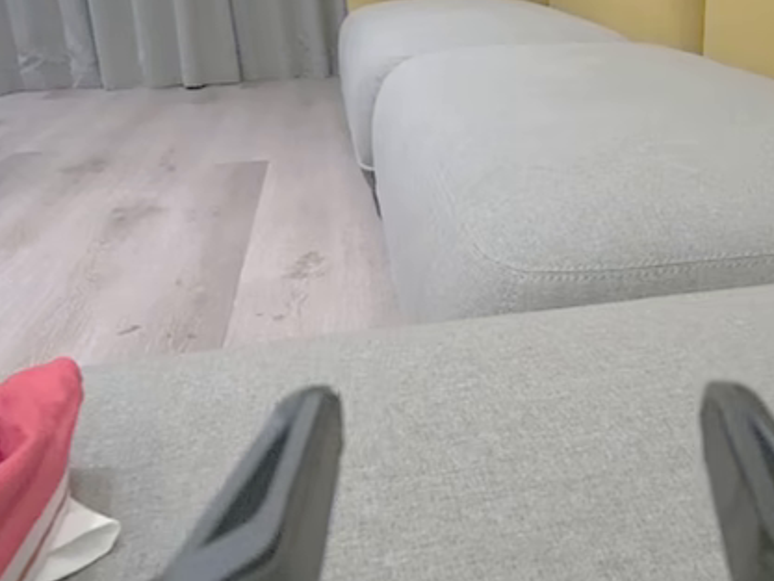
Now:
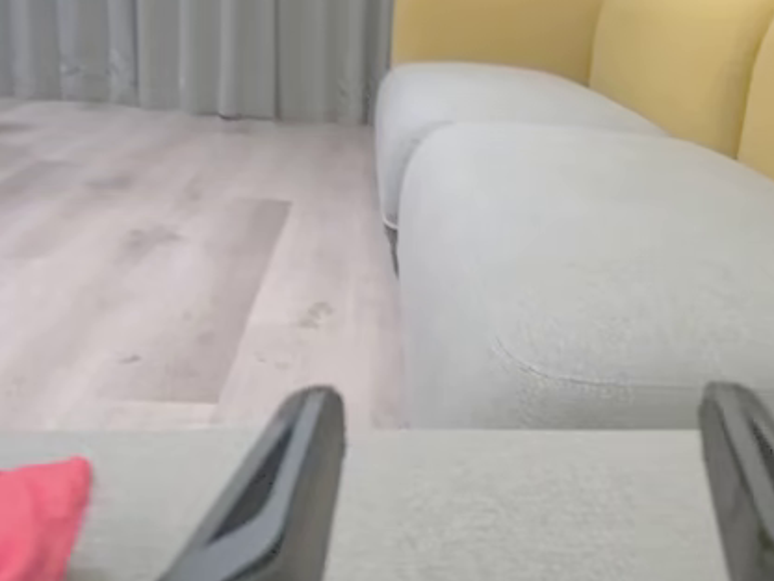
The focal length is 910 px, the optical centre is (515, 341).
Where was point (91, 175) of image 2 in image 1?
[66, 161]
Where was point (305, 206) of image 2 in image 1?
[282, 163]
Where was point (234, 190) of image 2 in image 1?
[210, 156]
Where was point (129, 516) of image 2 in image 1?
[134, 421]
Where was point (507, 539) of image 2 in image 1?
[487, 394]
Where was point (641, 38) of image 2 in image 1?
out of view
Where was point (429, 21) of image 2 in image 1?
out of view
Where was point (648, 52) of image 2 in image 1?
out of view
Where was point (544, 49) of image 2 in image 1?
out of view
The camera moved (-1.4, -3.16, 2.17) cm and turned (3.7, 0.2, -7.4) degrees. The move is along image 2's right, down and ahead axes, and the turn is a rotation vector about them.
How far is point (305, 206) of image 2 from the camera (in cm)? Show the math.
Same point in image 1: (282, 163)
Lens distortion: small
With the camera's turn undone = (282, 163) rotated by (-3.7, -0.2, 7.4) degrees = (302, 195)
Shift in y = 195 - 206 = -11 px
Pixels from centre = 195 - 341 = -146 px
Depth = (focal length * move down - pixels from centre * move ahead) / shift = (910 * (-3.16) - (-146) * 2.17) / (-11) = (-2875.6 - (-316.82)) / (-11) = -2558.78 / (-11) = 232.6 cm
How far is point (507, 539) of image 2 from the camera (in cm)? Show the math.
Same point in image 1: (487, 394)
Lens distortion: small
With the camera's turn undone = (487, 394) rotated by (-3.7, -0.2, 7.4) degrees = (473, 449)
Shift in y = 449 - 539 = -90 px
Pixels from centre = 449 - 341 = 108 px
Depth = (focal length * move down - pixels from centre * move ahead) / shift = (910 * (-3.16) - 108 * 2.17) / (-90) = (-2875.6 - 234.36) / (-90) = -3109.96 / (-90) = 34.6 cm
